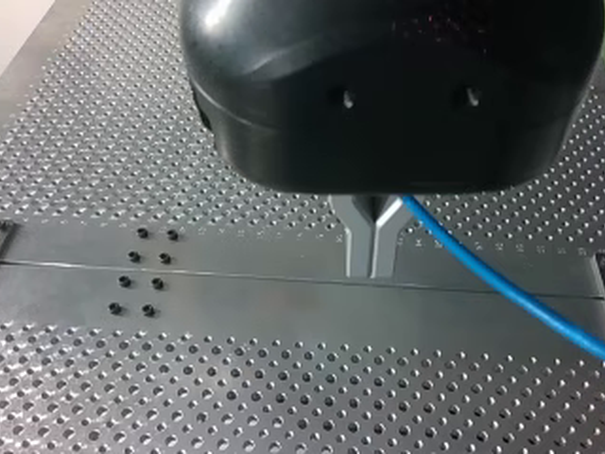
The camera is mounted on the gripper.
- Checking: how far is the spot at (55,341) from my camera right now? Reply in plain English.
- The spot at (55,341) is at a depth of 50.8 centimeters.
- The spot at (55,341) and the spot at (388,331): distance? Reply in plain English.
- The actual distance between the spot at (55,341) and the spot at (388,331) is close to 29.1 centimeters.
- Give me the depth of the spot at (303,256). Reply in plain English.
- The spot at (303,256) is at a depth of 56.2 centimeters.
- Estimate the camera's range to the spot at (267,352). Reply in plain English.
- The camera's distance to the spot at (267,352) comes out to 49.4 centimeters.
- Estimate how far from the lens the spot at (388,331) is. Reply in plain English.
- From where the picture was taken, the spot at (388,331) is about 50.2 centimeters away.
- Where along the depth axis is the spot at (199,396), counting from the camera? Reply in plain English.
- The camera sees the spot at (199,396) at a depth of 46.7 centimeters.
